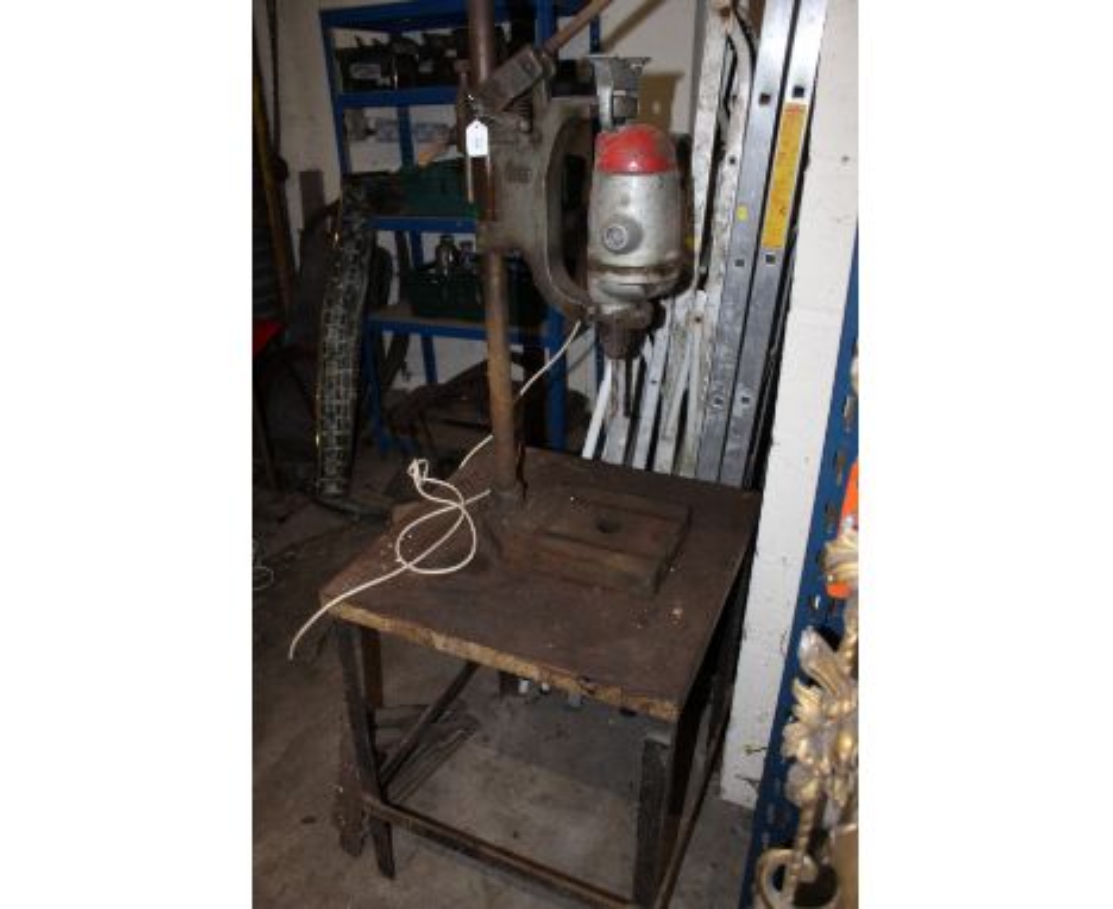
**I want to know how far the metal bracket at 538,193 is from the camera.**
1.30 meters.

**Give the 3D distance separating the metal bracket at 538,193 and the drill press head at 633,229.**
0.17 meters.

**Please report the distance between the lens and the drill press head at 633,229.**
1.23 meters.

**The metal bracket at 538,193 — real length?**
0.34 meters.

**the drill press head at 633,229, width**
0.14 meters.

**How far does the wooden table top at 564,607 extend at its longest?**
0.67 meters.

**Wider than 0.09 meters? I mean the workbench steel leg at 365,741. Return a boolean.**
False

